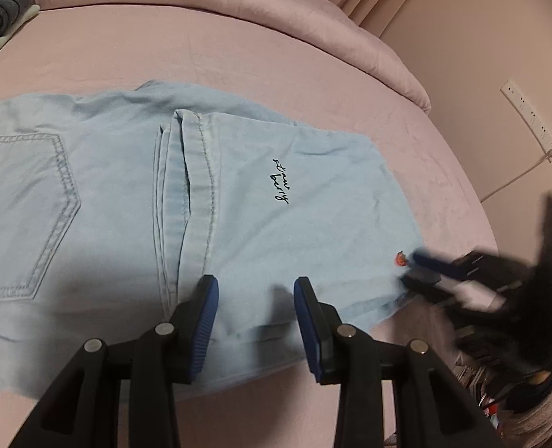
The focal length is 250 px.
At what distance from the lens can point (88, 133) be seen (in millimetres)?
115

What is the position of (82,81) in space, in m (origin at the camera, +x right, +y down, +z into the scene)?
(-0.168, -0.126, 0.140)

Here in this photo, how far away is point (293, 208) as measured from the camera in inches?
6.15

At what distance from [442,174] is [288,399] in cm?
51.3

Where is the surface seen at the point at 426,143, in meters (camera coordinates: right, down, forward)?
(0.358, -0.185, 0.484)

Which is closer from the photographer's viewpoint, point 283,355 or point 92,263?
point 92,263

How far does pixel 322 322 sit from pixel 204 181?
0.314ft

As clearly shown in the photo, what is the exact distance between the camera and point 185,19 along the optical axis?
0.285 m

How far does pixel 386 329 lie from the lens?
16.0 centimetres

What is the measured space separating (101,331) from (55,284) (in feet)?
0.103

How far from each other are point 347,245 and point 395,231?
0.209 ft

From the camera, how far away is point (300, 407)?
10.7 centimetres

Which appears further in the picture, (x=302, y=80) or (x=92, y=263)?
(x=302, y=80)

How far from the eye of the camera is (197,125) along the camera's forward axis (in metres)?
0.146

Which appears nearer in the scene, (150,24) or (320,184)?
(320,184)

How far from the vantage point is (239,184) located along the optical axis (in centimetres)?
14.5

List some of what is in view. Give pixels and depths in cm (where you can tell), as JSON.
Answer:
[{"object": "rolled pink duvet", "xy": [218, 11], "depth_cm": 34.1}, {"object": "wall socket strip", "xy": [528, 113]}]

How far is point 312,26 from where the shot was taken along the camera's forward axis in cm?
41.7
